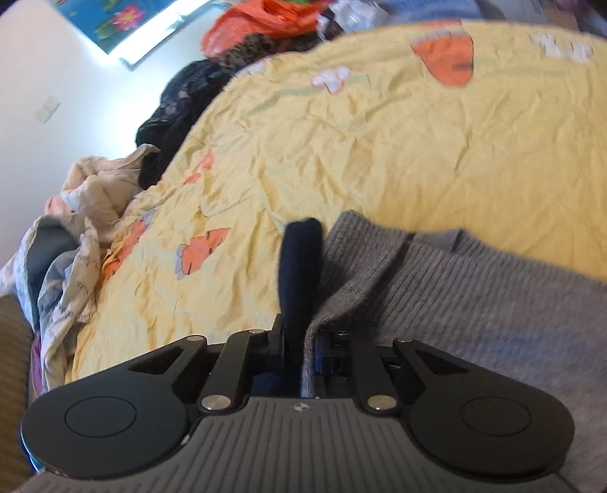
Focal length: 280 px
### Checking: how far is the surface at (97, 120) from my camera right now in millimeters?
1402 mm

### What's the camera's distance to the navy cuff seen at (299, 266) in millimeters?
131 mm

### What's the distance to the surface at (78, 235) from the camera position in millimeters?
549 mm

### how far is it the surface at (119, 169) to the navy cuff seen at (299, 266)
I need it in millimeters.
717 mm

